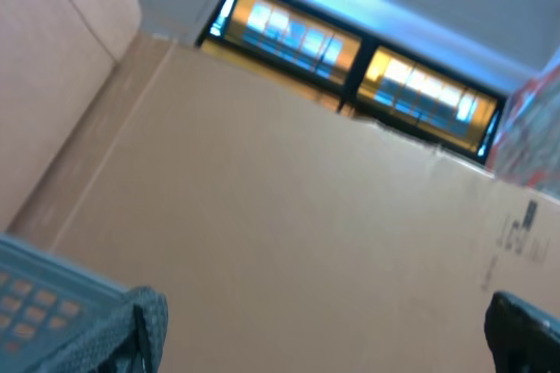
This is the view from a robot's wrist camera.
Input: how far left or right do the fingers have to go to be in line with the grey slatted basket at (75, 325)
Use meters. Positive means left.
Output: 0.050
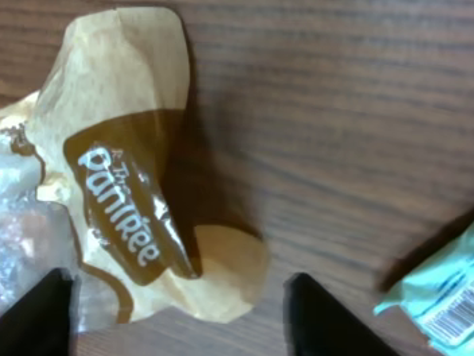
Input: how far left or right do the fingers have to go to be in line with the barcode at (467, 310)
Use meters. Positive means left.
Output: -0.108
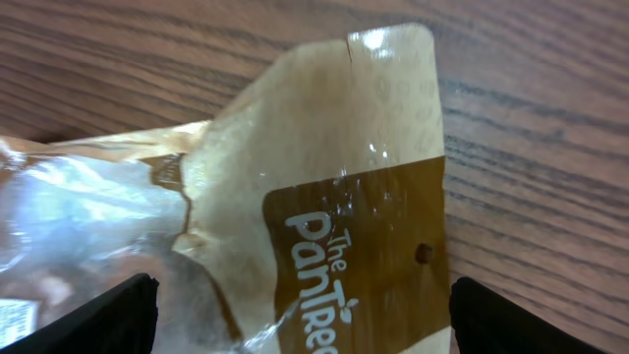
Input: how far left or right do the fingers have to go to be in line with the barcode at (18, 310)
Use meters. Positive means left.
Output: 0.127
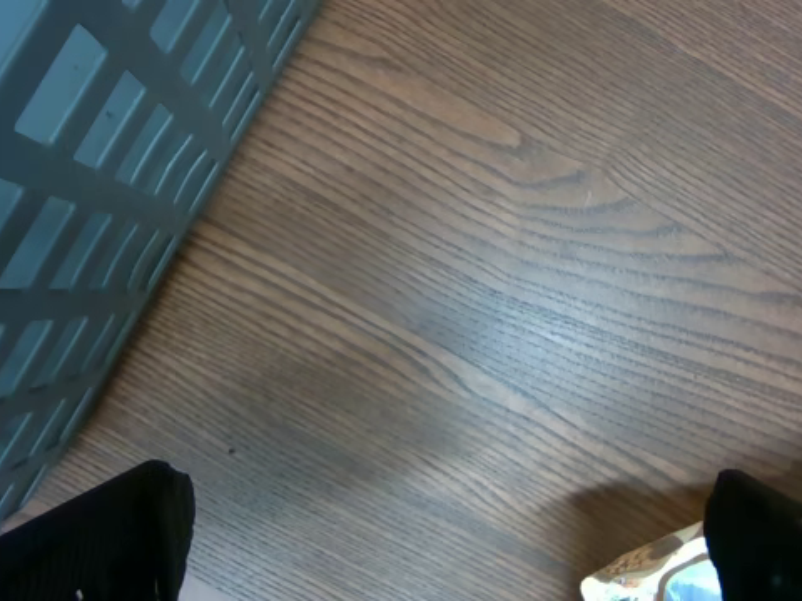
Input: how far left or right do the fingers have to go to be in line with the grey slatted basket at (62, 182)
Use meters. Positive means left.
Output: 0.100
